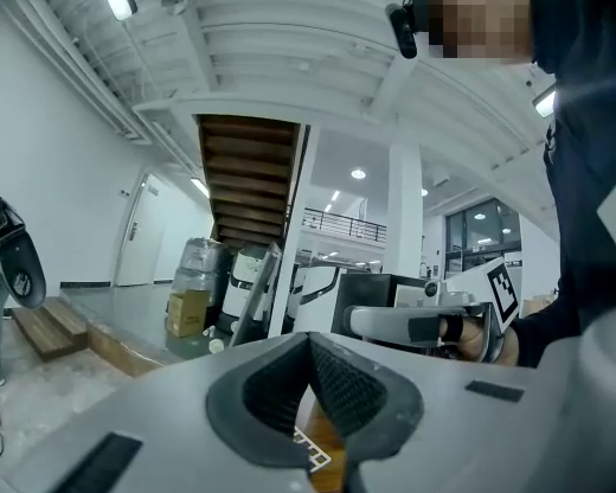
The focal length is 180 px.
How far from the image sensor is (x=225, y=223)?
9.633ft

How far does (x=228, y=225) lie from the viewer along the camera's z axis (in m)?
2.969

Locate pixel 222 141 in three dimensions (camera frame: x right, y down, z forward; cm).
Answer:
(-109.2, -135.1, 197.2)

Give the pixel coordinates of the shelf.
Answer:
[310,454]

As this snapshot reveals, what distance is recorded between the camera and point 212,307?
198.9 cm

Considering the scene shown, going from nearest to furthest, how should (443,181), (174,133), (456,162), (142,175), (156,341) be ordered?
(156,341) → (456,162) → (174,133) → (142,175) → (443,181)

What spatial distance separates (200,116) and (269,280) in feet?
6.826

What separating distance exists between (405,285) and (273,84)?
2056 millimetres

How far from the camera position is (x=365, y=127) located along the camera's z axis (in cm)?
156.9

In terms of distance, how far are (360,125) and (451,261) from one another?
7924 mm

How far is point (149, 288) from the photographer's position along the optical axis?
2621 millimetres

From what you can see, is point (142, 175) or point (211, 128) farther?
point (142, 175)

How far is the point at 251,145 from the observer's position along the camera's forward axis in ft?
6.633

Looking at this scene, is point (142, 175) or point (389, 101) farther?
point (142, 175)

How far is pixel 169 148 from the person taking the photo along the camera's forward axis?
2.102m

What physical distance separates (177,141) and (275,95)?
1751mm

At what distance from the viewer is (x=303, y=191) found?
61.01 inches

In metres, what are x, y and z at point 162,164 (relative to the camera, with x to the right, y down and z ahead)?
(-2.701, -1.556, 2.621)
